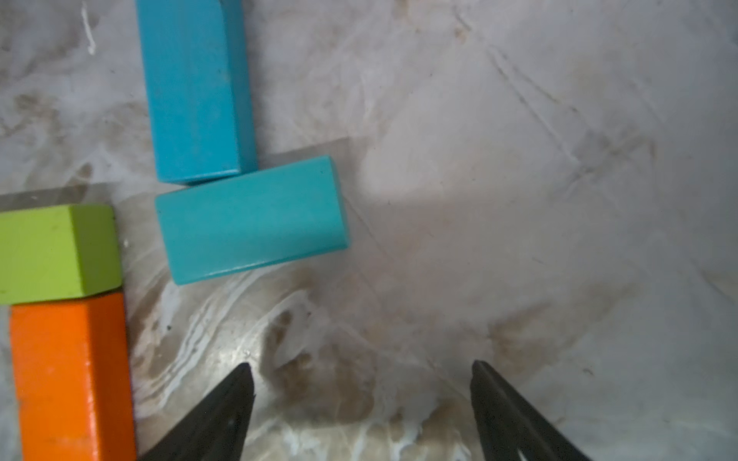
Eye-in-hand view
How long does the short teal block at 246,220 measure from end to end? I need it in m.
I'd put the short teal block at 246,220 at 0.061 metres.
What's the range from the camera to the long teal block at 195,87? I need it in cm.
8.3 centimetres.
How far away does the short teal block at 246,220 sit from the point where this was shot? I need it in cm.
About 8.5 centimetres.
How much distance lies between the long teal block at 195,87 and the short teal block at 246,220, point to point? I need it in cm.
My estimate is 4.3 centimetres.
